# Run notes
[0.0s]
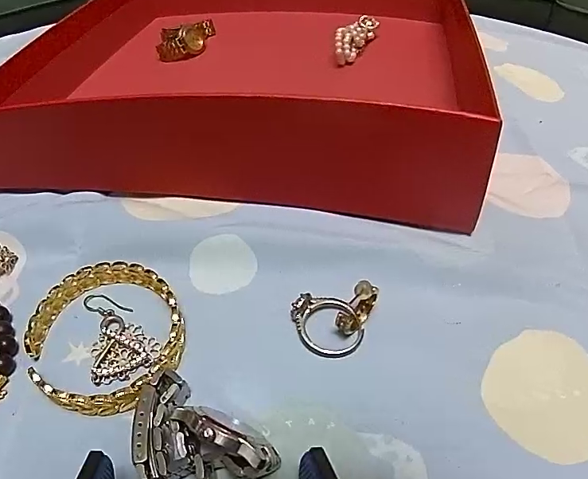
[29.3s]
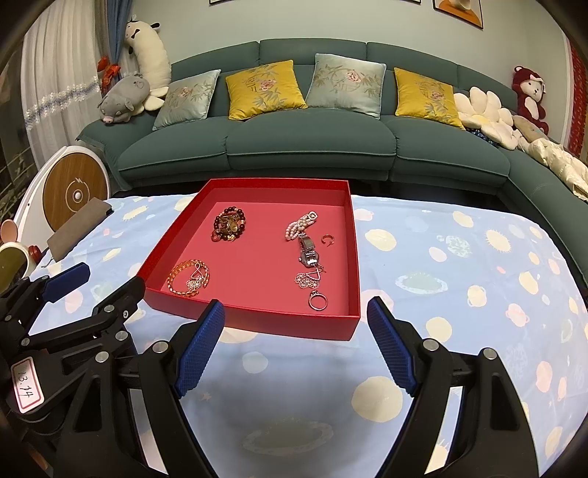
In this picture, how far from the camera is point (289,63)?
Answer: 107.9 cm
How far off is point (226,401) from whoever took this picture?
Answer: 16.0 cm
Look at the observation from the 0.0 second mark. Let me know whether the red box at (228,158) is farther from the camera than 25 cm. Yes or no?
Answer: no
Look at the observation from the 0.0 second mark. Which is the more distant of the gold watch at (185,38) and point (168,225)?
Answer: the gold watch at (185,38)
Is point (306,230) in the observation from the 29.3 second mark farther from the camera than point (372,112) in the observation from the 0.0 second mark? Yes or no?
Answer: yes
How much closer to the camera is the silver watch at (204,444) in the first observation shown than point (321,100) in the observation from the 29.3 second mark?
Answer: 95.3 cm
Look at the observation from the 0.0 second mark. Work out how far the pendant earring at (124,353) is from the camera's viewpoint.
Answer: 15.0 cm
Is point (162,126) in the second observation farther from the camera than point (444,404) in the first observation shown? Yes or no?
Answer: yes
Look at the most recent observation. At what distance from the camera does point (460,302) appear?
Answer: 21.9 cm
